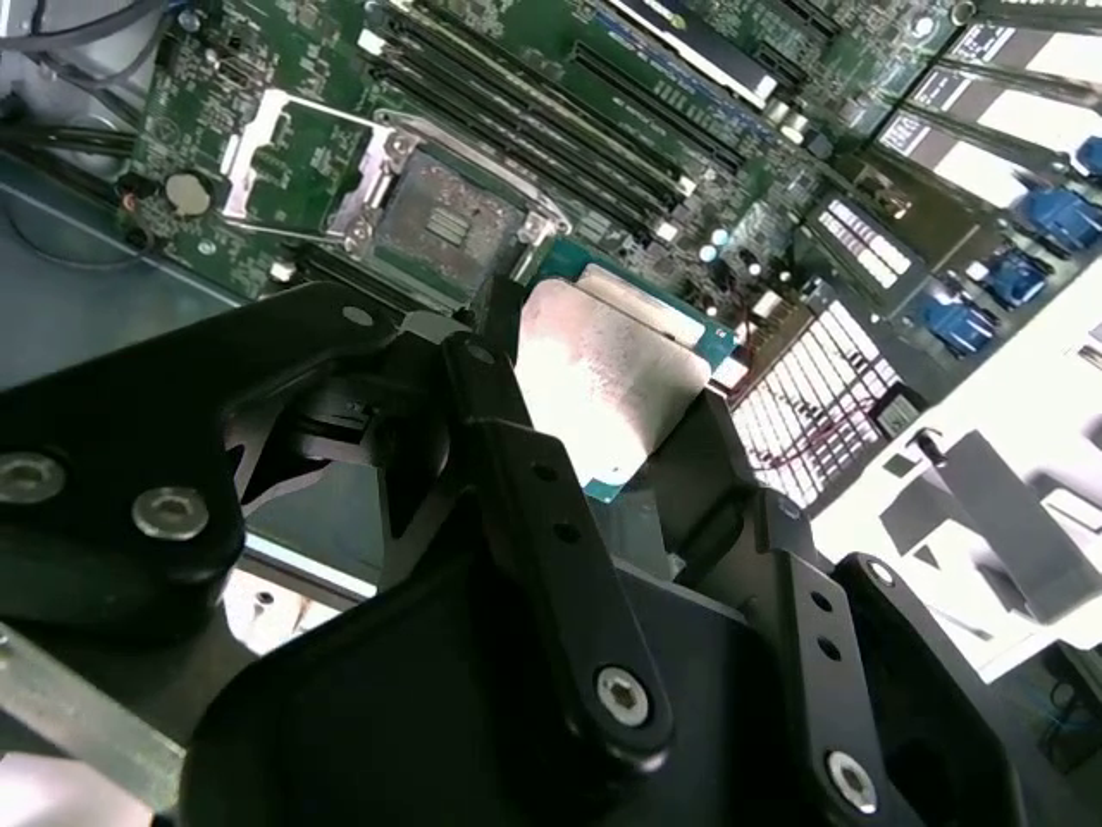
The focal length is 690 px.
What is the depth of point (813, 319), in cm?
31.4
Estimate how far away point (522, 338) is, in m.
0.14
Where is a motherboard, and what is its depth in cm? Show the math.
Position in the image: (422, 147)
Endpoints: (131, 162), (830, 162)
Span in the image = 830 − 131 = 699 px
Physical span ≈ 32.5 cm
Depth = focal length × physical span / span in the image = 690 × 32.5 / 699 = 32.1 cm
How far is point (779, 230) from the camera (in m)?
0.33
